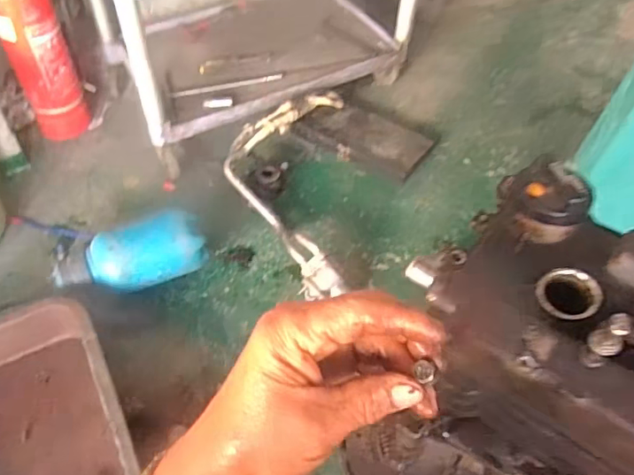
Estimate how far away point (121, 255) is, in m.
0.957
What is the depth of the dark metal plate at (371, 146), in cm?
128.1
